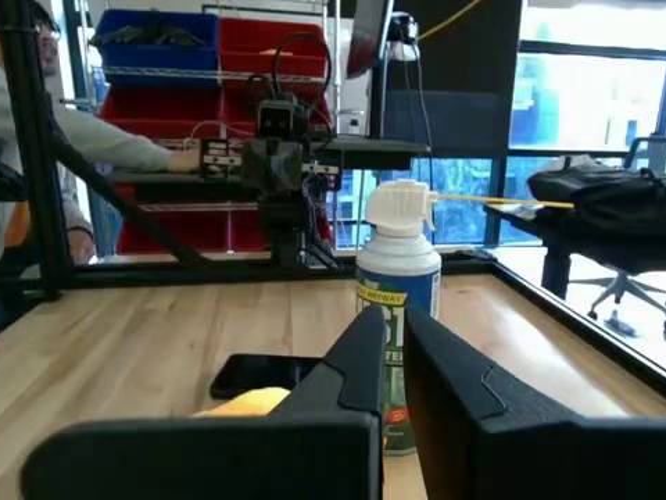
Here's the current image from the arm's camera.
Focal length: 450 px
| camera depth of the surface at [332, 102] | 2.60 m |
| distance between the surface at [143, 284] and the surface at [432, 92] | 3.22 m |
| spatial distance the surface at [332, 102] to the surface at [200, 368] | 2.33 m |
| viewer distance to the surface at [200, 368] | 0.50 m |
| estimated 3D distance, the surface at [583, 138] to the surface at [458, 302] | 3.79 m |
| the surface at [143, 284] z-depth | 0.73 m |
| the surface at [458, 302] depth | 0.68 m |
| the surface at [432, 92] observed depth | 3.48 m |
